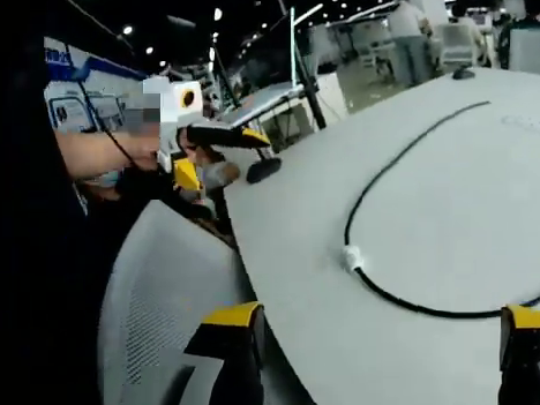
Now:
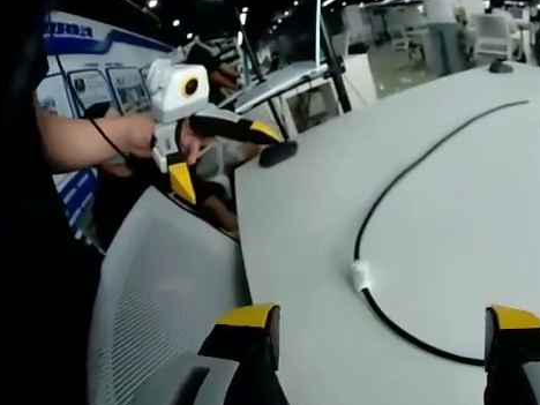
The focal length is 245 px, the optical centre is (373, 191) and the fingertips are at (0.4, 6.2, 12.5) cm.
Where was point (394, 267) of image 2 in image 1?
[382, 251]
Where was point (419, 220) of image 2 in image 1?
[400, 211]
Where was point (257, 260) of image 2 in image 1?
[256, 260]
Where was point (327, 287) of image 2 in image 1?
[322, 272]
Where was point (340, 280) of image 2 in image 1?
[334, 265]
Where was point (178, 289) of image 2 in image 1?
[184, 290]
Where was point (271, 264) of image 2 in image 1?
[269, 261]
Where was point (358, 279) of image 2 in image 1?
[350, 261]
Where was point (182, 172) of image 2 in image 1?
[188, 167]
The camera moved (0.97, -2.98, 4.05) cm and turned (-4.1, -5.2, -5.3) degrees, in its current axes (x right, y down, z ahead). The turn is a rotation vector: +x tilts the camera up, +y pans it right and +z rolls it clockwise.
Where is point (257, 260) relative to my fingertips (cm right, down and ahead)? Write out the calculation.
In image 1: (256, 260)
Lens distortion: noticeable, but triangulation still works here
With the camera's turn undone = (256, 260) rotated by (4.1, 5.2, 5.3) degrees = (279, 230)
Disparity in y = 230 − 260 = -30 px
Pixels from centre = 230 − 191 = 39 px
Depth = (focal length × move down − pixels from centre × move ahead) / disparity = (245 × (-2.98) − 39 × 4.05) / (-30) = (-730.1 − 157.95) / (-30) = -888.05 / (-30) = 29.6 cm
Right of the camera ≈ -15.6 cm
Down from the camera ≈ 9.3 cm
Offset = (right, down, depth) − fingertips = (-15.6, 9.3, 29.6) − (0.4, 6.2, 12.5) = (-16.0, 3.1, 17.1) cm
Between the fingers? no
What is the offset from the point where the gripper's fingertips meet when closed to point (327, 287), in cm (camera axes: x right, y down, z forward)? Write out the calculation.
In image 1: (322, 272)
Lens distortion: small
With the camera's turn undone = (322, 272) rotated by (4.1, 5.2, 5.3) degrees = (339, 248)
Disparity in y = 248 − 287 = -39 px
Pixels from centre = 248 − 191 = 57 px
Depth = (focal length × move down − pixels from centre × move ahead) / disparity = (245 × (-2.98) − 57 × 4.05) / (-39) = (-730.1 − 230.85) / (-39) = -960.95 / (-39) = 24.6 cm
Right of the camera ≈ -5.0 cm
Down from the camera ≈ 10.4 cm
Offset = (right, down, depth) − fingertips = (-5.0, 10.4, 24.6) − (0.4, 6.2, 12.5) = (-5.4, 4.2, 12.1) cm
Between the fingers? no
